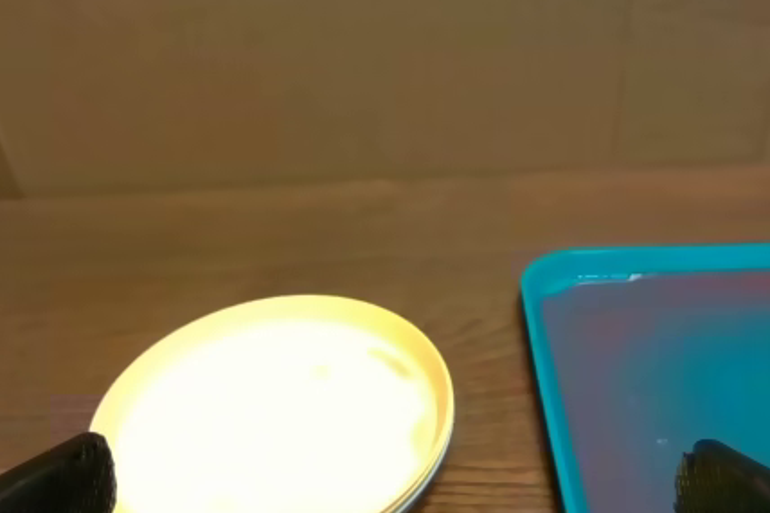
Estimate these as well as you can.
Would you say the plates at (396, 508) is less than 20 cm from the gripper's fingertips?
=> yes
